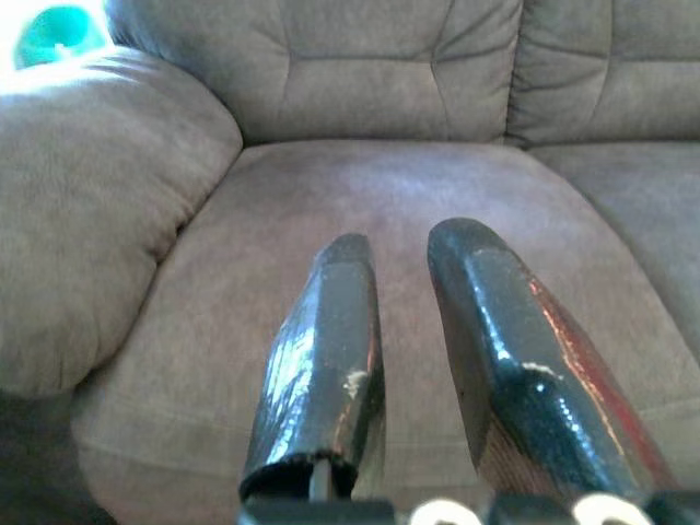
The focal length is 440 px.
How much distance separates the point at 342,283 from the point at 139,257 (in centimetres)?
34.0

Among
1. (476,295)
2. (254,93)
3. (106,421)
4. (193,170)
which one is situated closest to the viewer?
(476,295)

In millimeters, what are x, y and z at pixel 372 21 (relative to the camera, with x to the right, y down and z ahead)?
(34, -347, 661)

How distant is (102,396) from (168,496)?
94mm

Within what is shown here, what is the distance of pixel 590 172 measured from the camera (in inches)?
24.10

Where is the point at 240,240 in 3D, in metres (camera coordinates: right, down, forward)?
(-0.107, -0.011, 0.426)

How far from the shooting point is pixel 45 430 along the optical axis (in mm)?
327

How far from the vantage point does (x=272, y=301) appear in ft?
1.197

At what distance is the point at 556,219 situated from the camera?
468 mm

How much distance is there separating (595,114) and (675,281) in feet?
1.331

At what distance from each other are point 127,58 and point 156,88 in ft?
0.351

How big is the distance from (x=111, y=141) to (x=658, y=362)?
0.518 meters

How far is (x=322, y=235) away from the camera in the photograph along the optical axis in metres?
0.424

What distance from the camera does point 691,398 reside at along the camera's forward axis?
0.346m

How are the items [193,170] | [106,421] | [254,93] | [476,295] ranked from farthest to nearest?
[254,93], [193,170], [106,421], [476,295]

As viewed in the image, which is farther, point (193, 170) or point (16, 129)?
point (193, 170)

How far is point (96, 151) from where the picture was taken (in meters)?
0.386

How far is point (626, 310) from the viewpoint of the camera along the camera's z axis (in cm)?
38.1

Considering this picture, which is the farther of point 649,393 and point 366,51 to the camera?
point 366,51

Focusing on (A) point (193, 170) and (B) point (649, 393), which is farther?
(A) point (193, 170)

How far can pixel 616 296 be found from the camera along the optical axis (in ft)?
1.278

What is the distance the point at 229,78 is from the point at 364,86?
206mm

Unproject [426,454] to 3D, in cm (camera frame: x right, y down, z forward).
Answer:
(5.8, 15.3, 32.7)
